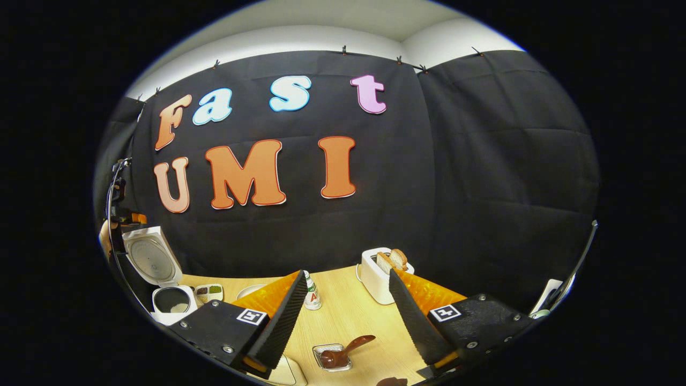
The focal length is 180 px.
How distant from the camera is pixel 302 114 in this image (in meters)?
0.644

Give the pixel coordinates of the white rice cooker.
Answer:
(163, 287)

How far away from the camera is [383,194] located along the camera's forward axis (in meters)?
0.809

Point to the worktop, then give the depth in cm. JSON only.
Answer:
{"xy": [343, 316], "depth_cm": 42.5}

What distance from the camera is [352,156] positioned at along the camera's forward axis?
0.736 m

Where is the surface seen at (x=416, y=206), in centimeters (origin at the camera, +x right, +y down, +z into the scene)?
(39.1, 6.2, 86.7)

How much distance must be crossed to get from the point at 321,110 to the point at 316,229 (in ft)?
2.001

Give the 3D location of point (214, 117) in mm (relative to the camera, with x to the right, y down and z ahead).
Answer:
(-604, -414, 527)

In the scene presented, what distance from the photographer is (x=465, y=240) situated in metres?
0.686

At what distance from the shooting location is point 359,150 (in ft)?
2.428

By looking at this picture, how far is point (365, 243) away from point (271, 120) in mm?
797

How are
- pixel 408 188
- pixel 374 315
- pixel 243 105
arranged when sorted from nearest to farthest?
pixel 374 315
pixel 243 105
pixel 408 188

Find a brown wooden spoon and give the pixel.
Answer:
(345, 351)

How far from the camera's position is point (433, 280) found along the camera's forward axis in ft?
2.783

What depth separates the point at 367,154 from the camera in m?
0.753

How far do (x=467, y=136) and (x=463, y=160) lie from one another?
0.137 m

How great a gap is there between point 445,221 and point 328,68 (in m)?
1.107

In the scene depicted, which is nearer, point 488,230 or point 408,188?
point 488,230

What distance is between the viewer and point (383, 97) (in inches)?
28.43

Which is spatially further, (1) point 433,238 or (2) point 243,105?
(1) point 433,238
